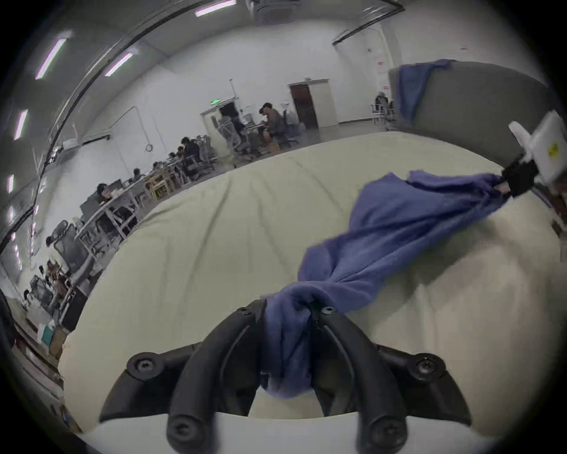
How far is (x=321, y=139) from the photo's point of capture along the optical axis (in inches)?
159.72

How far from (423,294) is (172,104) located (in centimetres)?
810.0

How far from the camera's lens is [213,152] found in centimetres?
493.2

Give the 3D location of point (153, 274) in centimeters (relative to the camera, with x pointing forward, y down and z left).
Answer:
(35.6, 12.6, 35.2)

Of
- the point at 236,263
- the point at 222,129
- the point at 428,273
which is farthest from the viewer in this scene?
the point at 222,129

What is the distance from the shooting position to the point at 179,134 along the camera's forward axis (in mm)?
5319

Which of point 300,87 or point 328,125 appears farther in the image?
point 328,125

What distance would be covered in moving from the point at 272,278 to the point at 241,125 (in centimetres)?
392.7

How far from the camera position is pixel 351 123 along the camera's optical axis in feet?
19.395

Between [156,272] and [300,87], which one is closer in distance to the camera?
[156,272]

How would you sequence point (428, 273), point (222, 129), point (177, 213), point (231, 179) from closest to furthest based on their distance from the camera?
point (428, 273), point (177, 213), point (231, 179), point (222, 129)

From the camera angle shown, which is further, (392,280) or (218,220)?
(218,220)

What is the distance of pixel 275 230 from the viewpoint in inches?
14.31

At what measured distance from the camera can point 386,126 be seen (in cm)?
382.6

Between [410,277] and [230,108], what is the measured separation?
7.217 metres

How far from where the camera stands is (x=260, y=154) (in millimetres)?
3824

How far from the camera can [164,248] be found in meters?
0.447

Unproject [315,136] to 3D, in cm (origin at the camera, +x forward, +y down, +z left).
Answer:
(465.7, -281.8, -99.1)

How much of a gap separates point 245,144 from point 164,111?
4.985 m

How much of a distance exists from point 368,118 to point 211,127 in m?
6.890

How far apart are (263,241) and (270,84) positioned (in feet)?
23.550

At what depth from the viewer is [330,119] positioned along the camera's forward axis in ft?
19.674

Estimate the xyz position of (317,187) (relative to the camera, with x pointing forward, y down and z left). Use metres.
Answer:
(0.476, -0.118, -0.100)
